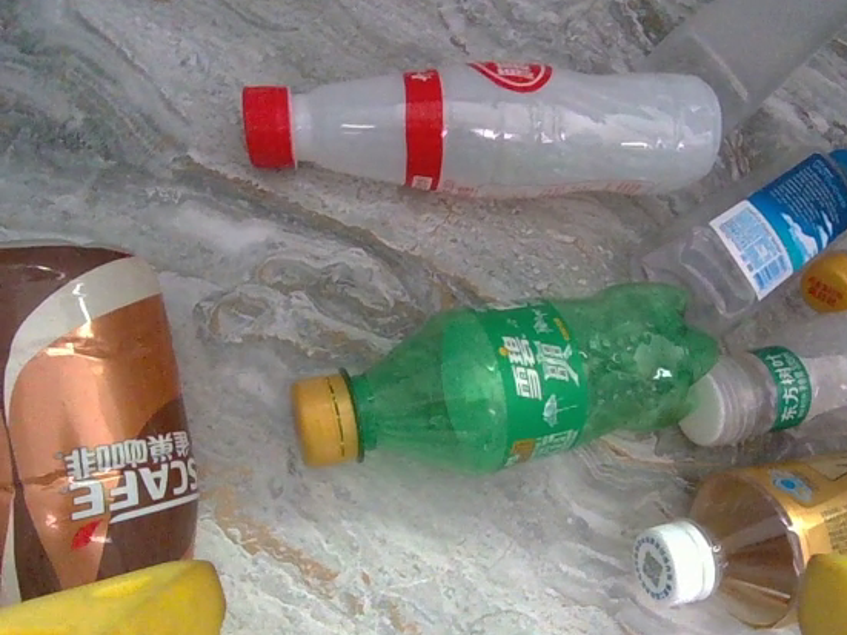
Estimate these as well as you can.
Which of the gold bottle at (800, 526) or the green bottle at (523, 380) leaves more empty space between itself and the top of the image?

the gold bottle

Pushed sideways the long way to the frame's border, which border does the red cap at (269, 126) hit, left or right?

right

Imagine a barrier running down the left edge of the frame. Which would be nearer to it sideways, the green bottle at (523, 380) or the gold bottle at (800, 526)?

the green bottle

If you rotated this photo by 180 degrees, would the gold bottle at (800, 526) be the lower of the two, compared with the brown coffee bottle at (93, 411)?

no

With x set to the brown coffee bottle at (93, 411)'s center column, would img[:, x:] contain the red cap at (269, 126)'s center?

yes

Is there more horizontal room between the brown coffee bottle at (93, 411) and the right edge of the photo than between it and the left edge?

yes

